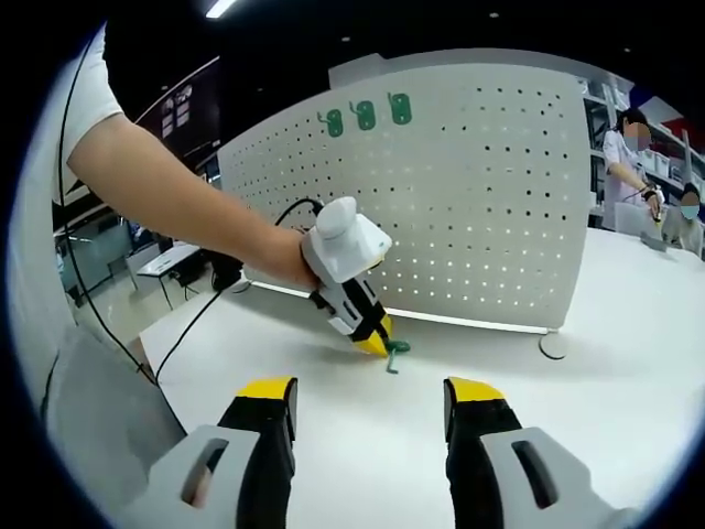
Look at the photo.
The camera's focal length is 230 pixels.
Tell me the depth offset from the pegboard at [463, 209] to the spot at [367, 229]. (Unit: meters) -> -0.04 meters
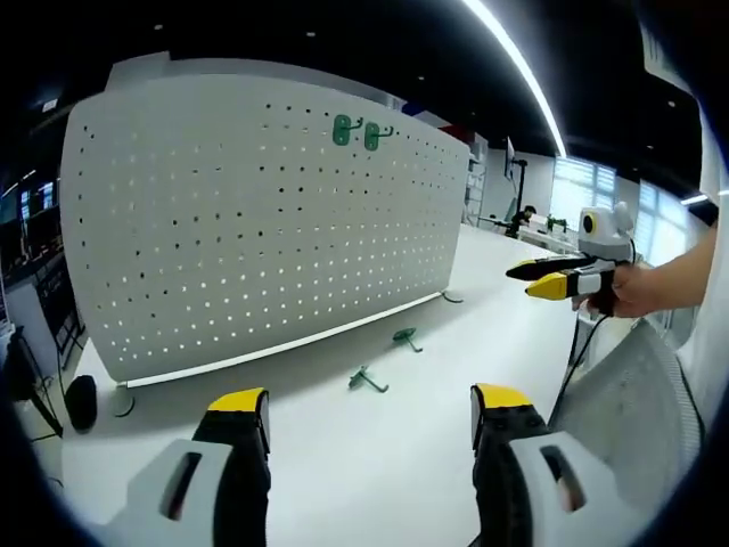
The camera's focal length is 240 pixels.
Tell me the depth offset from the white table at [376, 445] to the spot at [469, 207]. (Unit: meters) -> 4.10 meters
